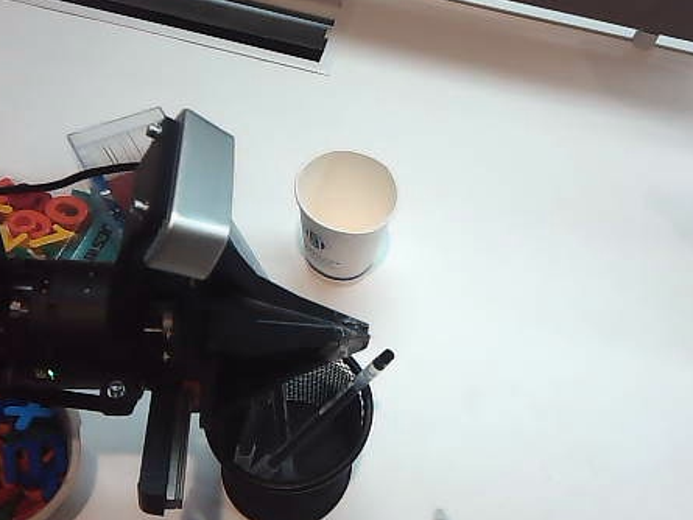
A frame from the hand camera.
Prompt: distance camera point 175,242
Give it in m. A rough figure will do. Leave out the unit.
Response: 0.24

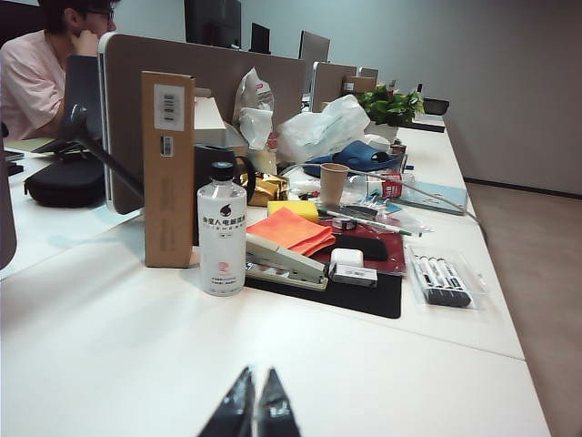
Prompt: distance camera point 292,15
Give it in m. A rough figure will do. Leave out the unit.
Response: 4.18

